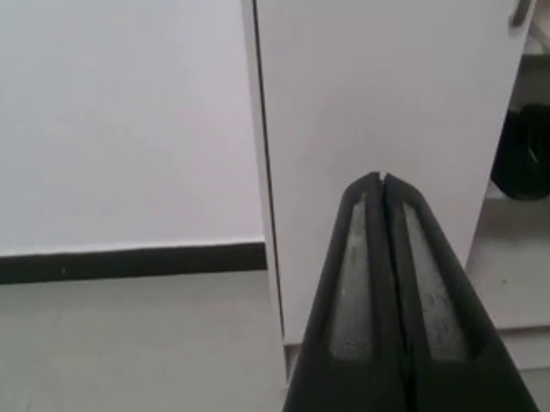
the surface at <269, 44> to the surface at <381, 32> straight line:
94 mm.
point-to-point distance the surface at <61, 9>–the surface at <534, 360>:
868 mm.
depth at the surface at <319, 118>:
511 mm.
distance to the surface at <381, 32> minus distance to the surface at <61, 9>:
-271 mm.
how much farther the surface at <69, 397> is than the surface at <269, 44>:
440 mm.
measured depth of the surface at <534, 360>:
863 mm.
